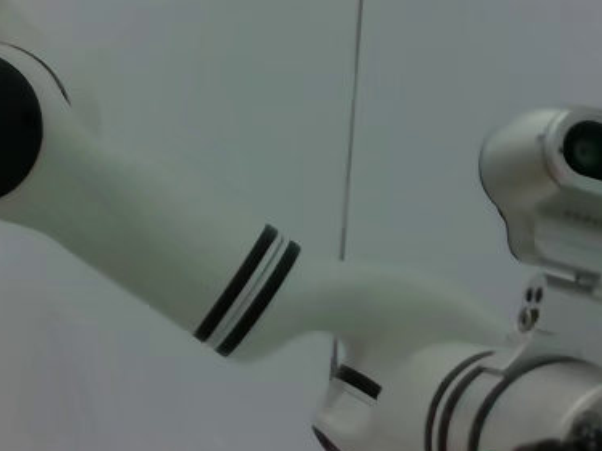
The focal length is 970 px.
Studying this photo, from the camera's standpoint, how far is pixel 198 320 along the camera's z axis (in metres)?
0.42

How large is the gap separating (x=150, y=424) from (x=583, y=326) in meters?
0.41

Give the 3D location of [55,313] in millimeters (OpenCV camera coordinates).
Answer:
(-175, 63, 690)

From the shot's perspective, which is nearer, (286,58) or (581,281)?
(581,281)

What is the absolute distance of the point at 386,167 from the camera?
71.5cm

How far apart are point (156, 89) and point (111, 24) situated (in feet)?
0.19

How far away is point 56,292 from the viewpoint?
0.69 metres

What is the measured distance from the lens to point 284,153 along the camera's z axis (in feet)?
2.33

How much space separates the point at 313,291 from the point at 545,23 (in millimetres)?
384

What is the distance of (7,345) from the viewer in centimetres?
68.8

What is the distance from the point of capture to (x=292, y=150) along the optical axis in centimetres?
71.0

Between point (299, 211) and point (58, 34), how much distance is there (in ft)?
0.71

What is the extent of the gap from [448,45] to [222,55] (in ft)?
0.55

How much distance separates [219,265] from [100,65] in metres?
0.33

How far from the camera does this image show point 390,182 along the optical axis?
28.18 inches

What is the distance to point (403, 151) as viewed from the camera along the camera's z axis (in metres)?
0.72

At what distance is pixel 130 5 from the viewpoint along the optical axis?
2.302ft

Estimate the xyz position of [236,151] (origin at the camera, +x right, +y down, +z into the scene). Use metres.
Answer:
(-0.047, -0.054, 0.707)

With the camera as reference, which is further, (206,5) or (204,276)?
(206,5)

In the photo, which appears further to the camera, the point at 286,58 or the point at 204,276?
the point at 286,58

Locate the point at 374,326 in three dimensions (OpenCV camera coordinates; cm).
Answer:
(3.3, 4.6, 44.2)
